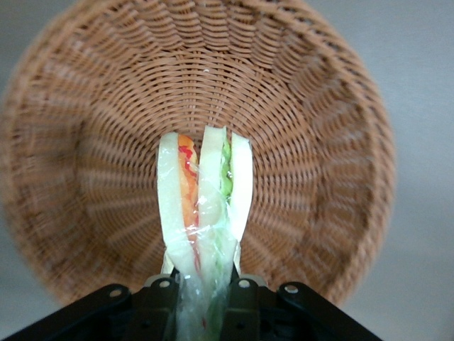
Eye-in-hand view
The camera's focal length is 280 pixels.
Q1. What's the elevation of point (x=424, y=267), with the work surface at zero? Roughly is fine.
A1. Its height is 0cm.

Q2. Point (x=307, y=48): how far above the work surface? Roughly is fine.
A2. Its height is 5cm.

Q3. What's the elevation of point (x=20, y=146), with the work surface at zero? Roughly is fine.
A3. It's 4cm up.

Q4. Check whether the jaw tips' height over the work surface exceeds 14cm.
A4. no

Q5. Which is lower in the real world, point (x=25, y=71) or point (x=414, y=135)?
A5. It's point (x=414, y=135).

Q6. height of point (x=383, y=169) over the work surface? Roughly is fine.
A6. It's 5cm up.

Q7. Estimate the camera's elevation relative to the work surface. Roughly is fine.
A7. It's 24cm up.

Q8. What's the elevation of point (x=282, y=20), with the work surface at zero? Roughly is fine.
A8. It's 5cm up.

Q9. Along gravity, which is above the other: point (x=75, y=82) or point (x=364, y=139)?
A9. Point (x=364, y=139) is higher.

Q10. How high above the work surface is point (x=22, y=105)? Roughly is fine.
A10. It's 5cm up.

